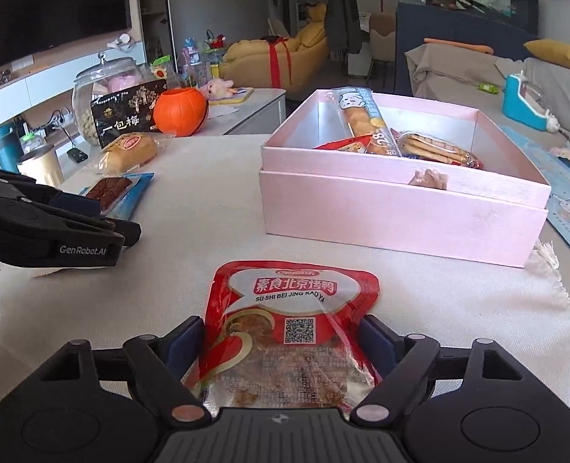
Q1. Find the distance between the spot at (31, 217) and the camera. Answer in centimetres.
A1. 12.4 centimetres

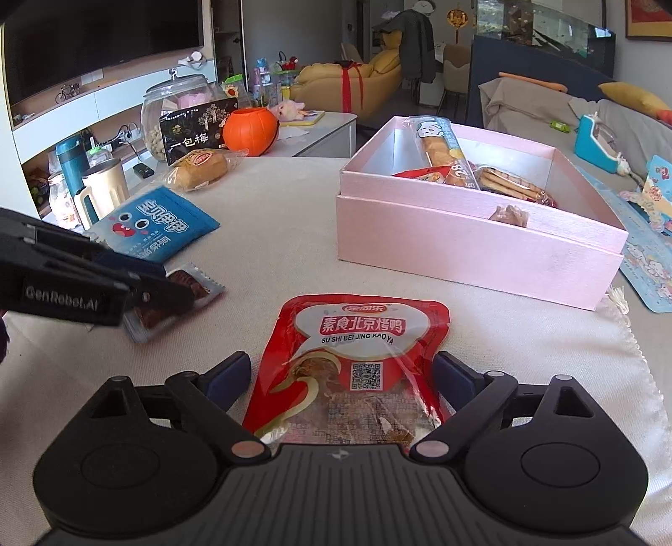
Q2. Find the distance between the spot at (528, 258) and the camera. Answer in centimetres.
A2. 17.0 centimetres

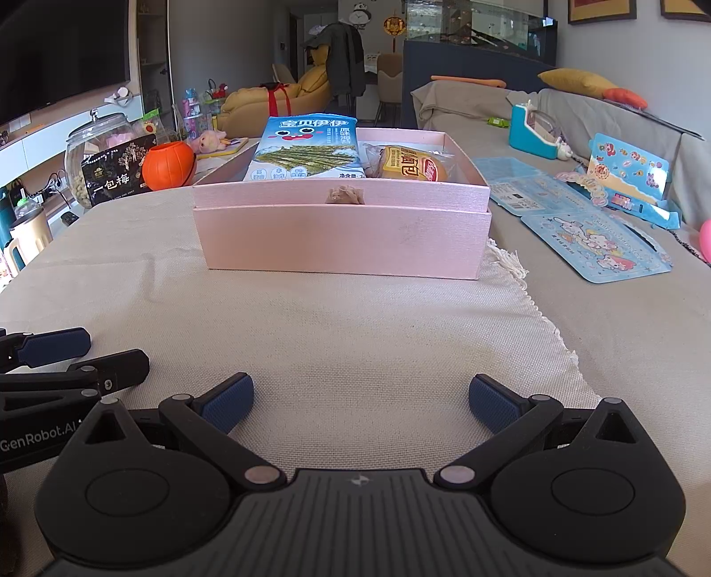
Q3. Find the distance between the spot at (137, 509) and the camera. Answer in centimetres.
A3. 3.8 centimetres

